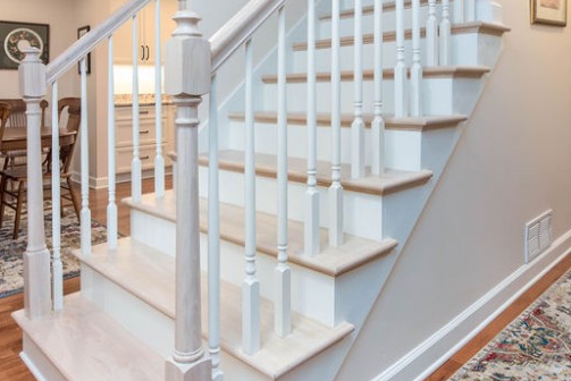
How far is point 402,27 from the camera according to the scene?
1.63m

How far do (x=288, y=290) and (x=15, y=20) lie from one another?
539 centimetres

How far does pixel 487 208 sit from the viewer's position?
2160 mm

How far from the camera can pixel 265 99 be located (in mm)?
2501

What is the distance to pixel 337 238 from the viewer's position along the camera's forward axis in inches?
58.8

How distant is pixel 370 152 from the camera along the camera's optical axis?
5.75 feet

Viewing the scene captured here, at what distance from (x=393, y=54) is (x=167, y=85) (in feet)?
4.29

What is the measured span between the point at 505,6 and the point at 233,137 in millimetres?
1441

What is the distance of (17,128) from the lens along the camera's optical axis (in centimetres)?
385

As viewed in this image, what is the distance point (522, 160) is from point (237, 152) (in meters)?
1.41

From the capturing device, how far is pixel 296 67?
101 inches

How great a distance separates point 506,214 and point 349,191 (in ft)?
3.72

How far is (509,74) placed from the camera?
2215 mm

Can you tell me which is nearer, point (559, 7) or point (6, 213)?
point (559, 7)

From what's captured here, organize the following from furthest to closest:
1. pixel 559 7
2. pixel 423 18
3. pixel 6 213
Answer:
pixel 6 213, pixel 559 7, pixel 423 18

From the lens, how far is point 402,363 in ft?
5.78

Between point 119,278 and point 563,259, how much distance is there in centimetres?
251

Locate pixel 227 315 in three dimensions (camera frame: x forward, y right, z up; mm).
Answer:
(1514, -170, -358)

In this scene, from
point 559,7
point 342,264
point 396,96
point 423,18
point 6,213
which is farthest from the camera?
point 6,213

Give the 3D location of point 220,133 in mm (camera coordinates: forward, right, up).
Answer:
(2439, -325, 300)

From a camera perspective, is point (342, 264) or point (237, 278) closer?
point (342, 264)

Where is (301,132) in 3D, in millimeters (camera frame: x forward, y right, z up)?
(2051, 69, 257)
